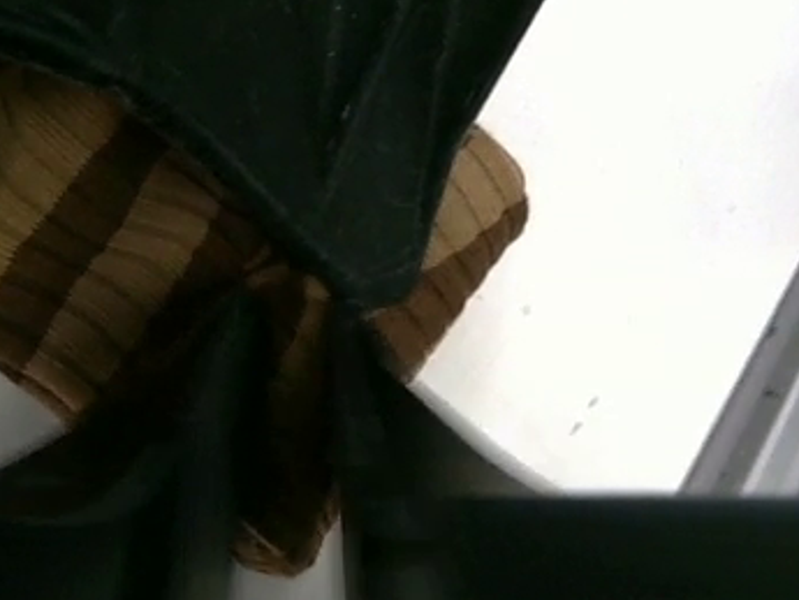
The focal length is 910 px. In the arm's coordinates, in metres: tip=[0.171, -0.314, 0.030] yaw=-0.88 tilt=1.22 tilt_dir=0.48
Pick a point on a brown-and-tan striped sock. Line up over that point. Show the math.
Brown-and-tan striped sock: at (35, 225)
Where the gripper would land: (291, 317)
Offset right in the image ≈ -0.041 m
Offset up in the image ≈ 0.012 m
Image right, in the arm's axes = (cos(yaw), sin(yaw)) = (cos(-0.88), sin(-0.88)) = (0.637, -0.771)
Image up, in the arm's axes = (-sin(yaw), cos(yaw)) = (0.771, 0.637)
Move = offset right * image right + offset up * image up = -0.041 * (0.637, -0.771) + 0.012 * (0.771, 0.637) = (-0.017, 0.039) m
New position = tip + move = (0.171, -0.314) + (-0.017, 0.039) = (0.154, -0.275) m
Length of the move = sqrt((-0.017)^2 + 0.039^2) = 0.043 m
Lined up before moving (within 0.02 m)? 0.043 >= 0.02, so no
